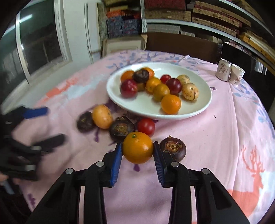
1. How far is point [95, 151] away from the orange located at [137, 149], in meters?
The segment joining point [95, 151] and the orange located at [137, 149] has a length of 0.090 metres.
2. Depth-wise, the orange located at [137, 149] or the pink tablecloth located at [215, 138]: which comes first?
Of the orange located at [137, 149] and the pink tablecloth located at [215, 138], the one in front from the camera's view is the orange.
3. Say the depth of point [191, 49]. Use meters.
The image puts point [191, 49] at a depth of 0.858 metres.
4. Estimate the distance between the camera and point [75, 81]. Use meters.
Point [75, 81] is at a depth of 0.344 metres.
5. Tell me: point [218, 112] or point [95, 151], which is nearer the camera?
Between point [218, 112] and point [95, 151], the one closer to the camera is point [95, 151].
6. Point [104, 76] is further than point [138, 140] by how much, in meters?
The difference in camera distance, point [104, 76] minus point [138, 140], is 0.234 metres.
7. Compute the depth of point [56, 61] in camera coordinates. Use meters.
The distance between the camera and point [56, 61] comes out to 0.859 metres.
